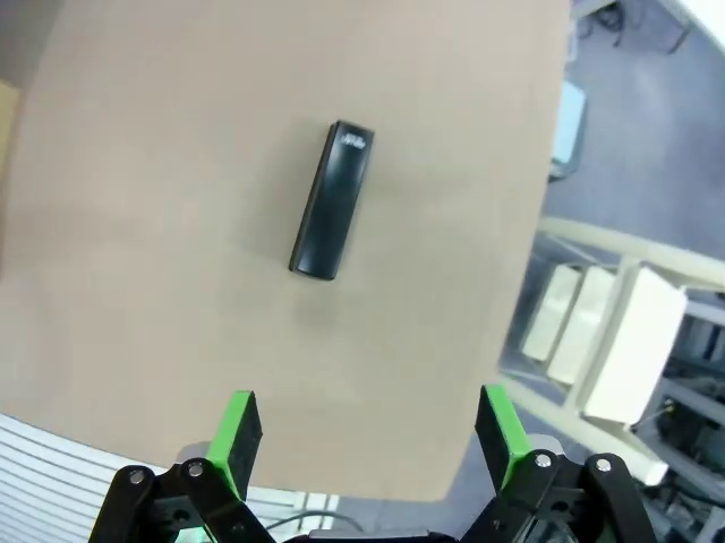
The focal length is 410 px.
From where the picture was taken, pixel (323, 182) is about 27 centimeters away.
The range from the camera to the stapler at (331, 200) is 27 centimeters.
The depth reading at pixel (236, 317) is 32 centimeters.
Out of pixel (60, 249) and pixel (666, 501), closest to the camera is pixel (60, 249).
